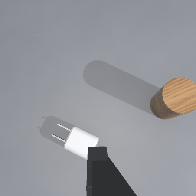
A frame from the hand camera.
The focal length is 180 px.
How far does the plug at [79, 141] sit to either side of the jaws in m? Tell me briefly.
0.016 m to the right, more or less.

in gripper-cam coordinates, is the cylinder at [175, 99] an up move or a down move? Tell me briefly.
Move the hand up.

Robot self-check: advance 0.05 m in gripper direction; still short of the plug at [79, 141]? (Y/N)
Y

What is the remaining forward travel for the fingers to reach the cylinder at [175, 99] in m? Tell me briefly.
0.057 m or so.

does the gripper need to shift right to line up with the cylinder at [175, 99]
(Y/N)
Y

